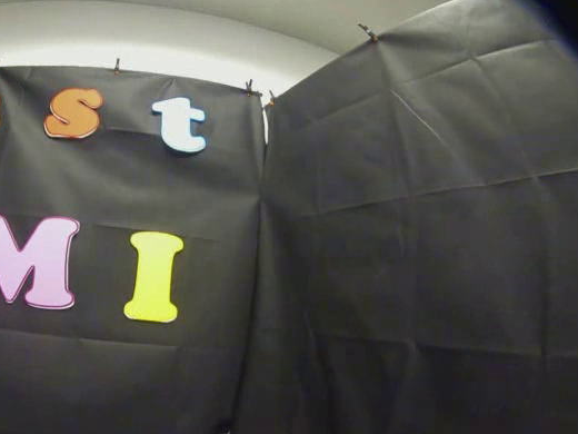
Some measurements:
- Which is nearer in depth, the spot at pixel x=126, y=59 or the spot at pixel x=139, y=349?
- The spot at pixel x=139, y=349.
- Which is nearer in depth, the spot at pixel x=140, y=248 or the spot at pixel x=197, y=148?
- The spot at pixel x=140, y=248.
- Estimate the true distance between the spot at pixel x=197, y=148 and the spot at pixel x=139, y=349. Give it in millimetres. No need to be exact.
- 816 mm.
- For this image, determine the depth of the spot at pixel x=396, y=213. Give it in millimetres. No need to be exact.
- 858 mm.
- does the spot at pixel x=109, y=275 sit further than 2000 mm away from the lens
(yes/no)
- No.
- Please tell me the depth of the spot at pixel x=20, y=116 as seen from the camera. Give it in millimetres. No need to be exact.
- 957 mm.
